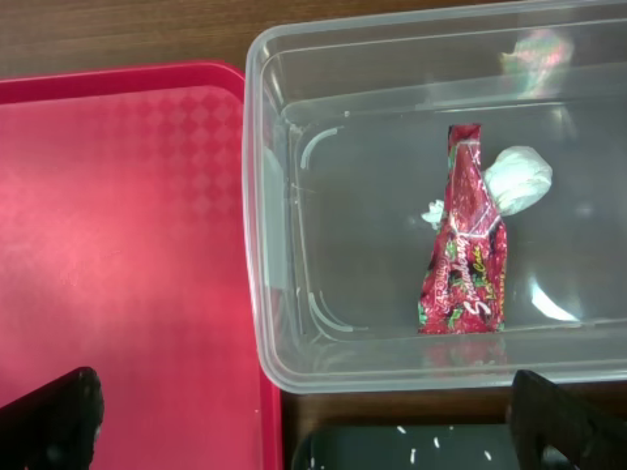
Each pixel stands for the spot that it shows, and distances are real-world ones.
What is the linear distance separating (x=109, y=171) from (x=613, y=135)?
0.371 m

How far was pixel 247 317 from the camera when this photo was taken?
0.977 feet

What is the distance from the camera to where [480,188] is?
26.4cm

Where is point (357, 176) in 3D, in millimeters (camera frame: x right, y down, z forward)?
(32, -42, 310)

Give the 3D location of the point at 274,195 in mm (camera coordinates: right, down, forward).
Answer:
(-23, -23, 249)

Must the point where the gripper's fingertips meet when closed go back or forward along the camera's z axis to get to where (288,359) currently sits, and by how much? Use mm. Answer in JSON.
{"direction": "forward", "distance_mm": 113}

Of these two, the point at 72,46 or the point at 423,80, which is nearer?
the point at 423,80

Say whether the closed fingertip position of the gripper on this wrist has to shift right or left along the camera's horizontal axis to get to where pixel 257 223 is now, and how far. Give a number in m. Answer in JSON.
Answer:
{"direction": "left", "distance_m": 0.025}

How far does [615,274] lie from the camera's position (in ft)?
0.961

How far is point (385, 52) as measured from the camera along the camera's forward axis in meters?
0.242

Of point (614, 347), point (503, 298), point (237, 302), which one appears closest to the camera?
point (614, 347)

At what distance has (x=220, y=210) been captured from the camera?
310 mm

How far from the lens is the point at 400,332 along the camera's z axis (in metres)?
0.294

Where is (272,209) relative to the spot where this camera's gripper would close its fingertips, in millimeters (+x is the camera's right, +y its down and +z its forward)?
(-21, -49, 141)

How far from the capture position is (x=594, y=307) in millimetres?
290

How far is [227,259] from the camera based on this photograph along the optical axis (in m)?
0.304

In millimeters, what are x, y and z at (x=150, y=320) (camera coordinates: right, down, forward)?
(-116, 61, 300)

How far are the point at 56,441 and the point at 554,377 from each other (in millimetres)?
194

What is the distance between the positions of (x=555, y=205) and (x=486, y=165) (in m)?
0.056

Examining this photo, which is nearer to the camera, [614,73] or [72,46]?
[614,73]

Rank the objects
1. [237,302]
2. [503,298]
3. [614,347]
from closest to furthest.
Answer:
[614,347]
[503,298]
[237,302]

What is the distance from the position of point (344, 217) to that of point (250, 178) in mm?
113

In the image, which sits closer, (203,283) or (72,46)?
(203,283)

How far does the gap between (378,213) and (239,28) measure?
18.3cm

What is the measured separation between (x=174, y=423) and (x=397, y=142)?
25.4 cm

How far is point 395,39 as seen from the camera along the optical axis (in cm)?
22.7

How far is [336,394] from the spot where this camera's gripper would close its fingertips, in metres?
0.208
